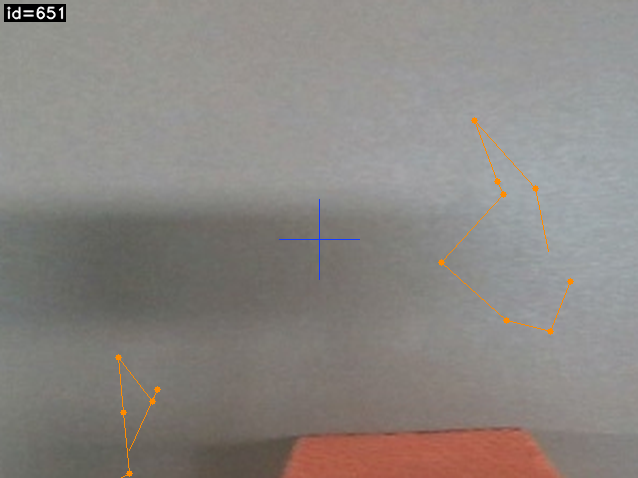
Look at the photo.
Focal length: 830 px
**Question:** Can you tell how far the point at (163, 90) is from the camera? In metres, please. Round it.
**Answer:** The estimated depth of the point at (163, 90) from the camera is 0.22 m.

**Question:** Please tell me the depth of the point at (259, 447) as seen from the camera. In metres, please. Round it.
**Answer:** Measured from the camera, the point at (259, 447) is 0.22 m away.

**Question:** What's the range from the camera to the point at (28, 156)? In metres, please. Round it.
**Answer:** The point at (28, 156) sits 0.23 m from the camera.

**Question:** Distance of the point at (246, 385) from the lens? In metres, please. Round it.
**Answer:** The depth of the point at (246, 385) is 0.22 m.

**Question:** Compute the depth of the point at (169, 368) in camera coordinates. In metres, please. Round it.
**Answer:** The point at (169, 368) appears at a camera distance of 0.22 m.

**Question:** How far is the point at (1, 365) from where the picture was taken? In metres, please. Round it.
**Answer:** The point at (1, 365) appears at a camera distance of 0.23 m.

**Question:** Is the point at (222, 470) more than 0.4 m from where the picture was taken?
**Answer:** no

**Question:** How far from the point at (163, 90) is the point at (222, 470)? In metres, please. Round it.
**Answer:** A straight line from the point at (222, 470) to the point at (163, 90) would be 0.10 m long.

